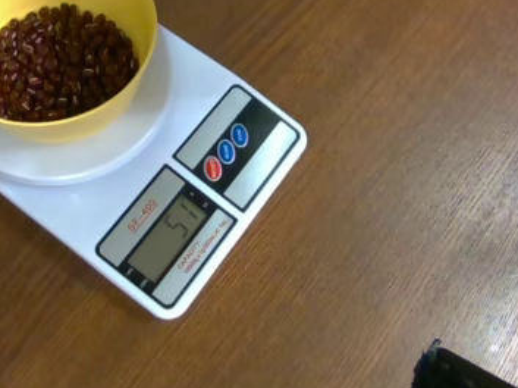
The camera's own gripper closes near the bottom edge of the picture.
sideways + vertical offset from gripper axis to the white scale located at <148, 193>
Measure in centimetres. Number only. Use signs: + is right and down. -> -3.0, 4.9
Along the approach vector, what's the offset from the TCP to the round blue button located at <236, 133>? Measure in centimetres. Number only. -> 22.2
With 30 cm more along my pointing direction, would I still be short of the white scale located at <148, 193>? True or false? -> false
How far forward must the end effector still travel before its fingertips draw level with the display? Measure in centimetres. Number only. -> 18.1
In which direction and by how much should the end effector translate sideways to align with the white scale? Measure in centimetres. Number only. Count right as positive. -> -3.0
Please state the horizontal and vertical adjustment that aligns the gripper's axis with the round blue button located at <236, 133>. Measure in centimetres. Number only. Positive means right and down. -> 2.4, 2.3
